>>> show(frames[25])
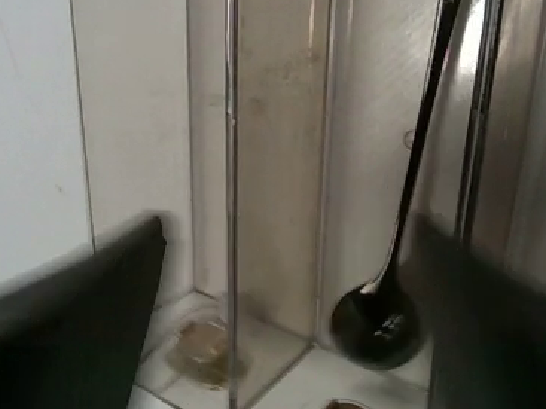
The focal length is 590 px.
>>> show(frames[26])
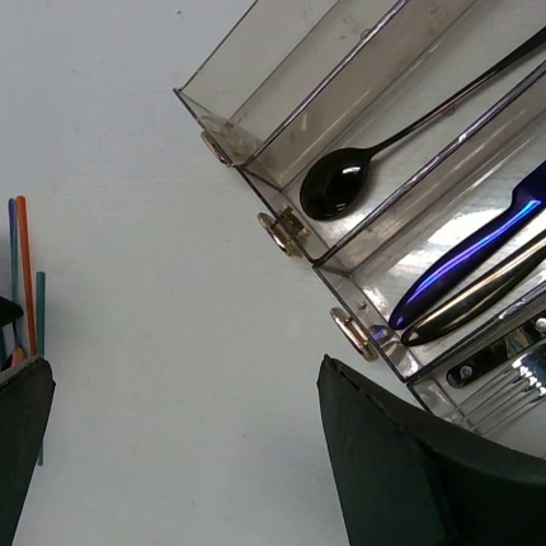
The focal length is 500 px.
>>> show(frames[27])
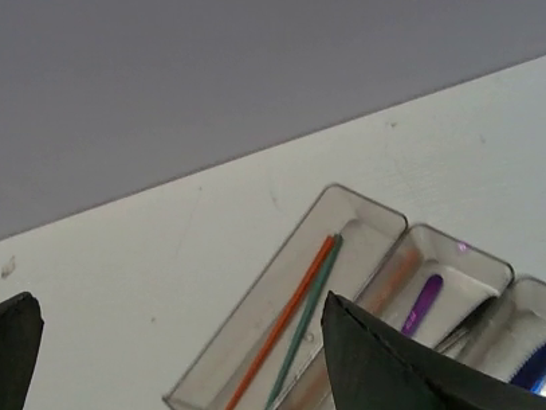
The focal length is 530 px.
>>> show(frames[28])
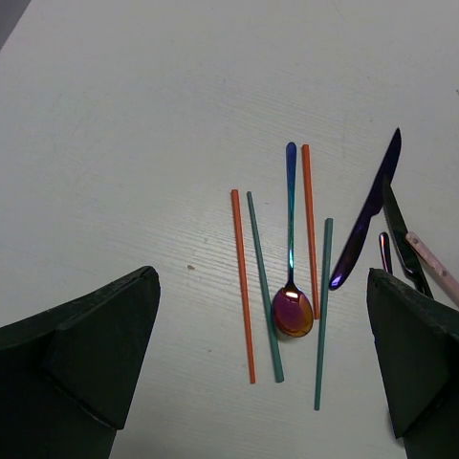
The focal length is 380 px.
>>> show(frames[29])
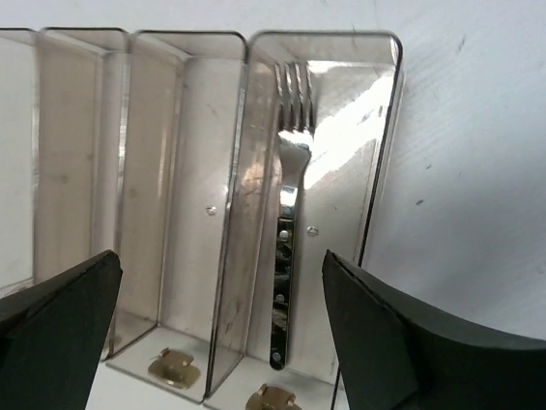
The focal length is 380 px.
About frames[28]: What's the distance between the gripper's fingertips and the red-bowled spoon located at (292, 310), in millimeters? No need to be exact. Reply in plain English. From the end effector fingertips to the red-bowled spoon located at (292, 310) it is 210 mm.
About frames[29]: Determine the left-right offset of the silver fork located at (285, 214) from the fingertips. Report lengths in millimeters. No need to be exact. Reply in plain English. With respect to the gripper tips, the lateral displacement of the silver fork located at (285, 214) is 39 mm right.
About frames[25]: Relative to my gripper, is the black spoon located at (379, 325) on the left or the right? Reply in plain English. With the gripper as reference, the black spoon located at (379, 325) sits to the right.
